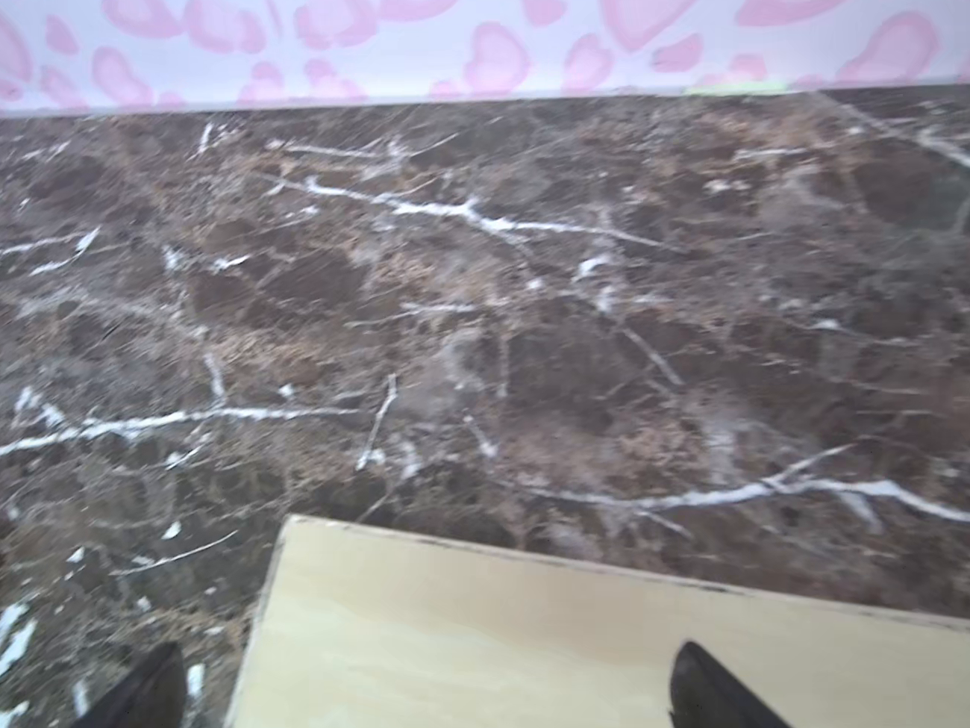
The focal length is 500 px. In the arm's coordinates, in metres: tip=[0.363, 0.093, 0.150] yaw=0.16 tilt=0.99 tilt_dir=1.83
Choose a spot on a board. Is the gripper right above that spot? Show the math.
Board: at (565, 657)
Where the gripper would land: (474, 631)
Gap right in the image ~ 0.037 m
Gap up in the image ~ -0.008 m
Image right, in the arm's axes = (cos(yaw), sin(yaw)) = (cos(0.16), sin(0.16)) = (0.987, 0.159)
Image up, in the arm's axes = (-sin(yaw), cos(yaw)) = (-0.159, 0.987)
Move = gap right * image right + gap up * image up = 0.037 * (0.987, 0.159) + (-0.008) * (-0.159, 0.987) = (0.038, -0.002) m
Target = tip + move = (0.363, 0.093) + (0.038, -0.002) = (0.401, 0.091) m
Length of the move = sqrt(0.038**2 + (-0.002)**2) = 0.038 m
Lined up (within 0.02 m)? 0.038 >= 0.02, so no
